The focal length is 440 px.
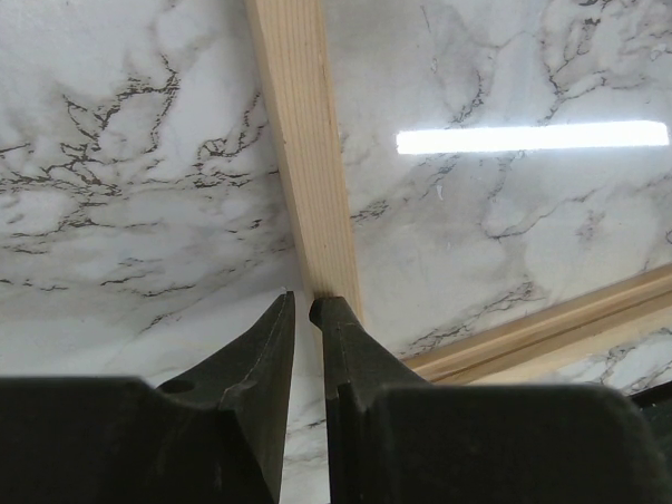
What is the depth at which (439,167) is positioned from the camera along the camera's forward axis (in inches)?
6.44

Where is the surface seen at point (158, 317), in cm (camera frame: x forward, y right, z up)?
(15.5, -6.3, -2.3)

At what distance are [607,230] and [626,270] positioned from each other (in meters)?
0.035

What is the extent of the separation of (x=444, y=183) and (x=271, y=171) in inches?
2.63

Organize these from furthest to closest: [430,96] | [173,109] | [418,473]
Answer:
1. [430,96]
2. [173,109]
3. [418,473]

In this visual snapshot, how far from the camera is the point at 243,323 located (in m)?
0.167

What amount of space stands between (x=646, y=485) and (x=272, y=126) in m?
0.126

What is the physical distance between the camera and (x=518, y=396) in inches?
1.28

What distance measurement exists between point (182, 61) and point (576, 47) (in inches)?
5.42

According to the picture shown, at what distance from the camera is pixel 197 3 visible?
0.116m

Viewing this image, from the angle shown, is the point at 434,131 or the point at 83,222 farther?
the point at 434,131

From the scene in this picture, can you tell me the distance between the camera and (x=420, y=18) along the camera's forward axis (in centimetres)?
13.6

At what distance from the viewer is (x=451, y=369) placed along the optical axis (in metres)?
0.208

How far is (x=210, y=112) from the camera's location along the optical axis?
5.09 inches

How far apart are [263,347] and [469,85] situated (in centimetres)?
11.6

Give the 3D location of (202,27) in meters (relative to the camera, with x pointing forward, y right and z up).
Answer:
(0.119, -0.037, 0.062)

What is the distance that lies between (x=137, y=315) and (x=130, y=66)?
82 mm

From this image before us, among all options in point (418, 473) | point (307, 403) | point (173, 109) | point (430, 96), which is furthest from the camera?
point (307, 403)

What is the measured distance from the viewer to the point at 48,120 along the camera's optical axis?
11.7 cm

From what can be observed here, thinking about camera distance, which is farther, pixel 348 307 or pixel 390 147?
pixel 390 147

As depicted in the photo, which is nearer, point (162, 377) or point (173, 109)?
point (173, 109)

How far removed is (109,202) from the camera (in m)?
0.132

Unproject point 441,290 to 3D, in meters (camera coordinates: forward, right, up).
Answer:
(0.192, 0.046, -0.017)
